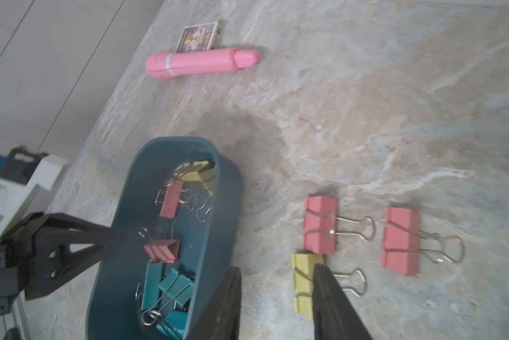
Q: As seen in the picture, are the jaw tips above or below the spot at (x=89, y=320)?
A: above
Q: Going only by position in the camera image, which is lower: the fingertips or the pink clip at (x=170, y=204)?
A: the fingertips
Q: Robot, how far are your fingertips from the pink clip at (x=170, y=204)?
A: 29.0 centimetres
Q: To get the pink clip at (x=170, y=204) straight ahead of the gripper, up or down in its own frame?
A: down
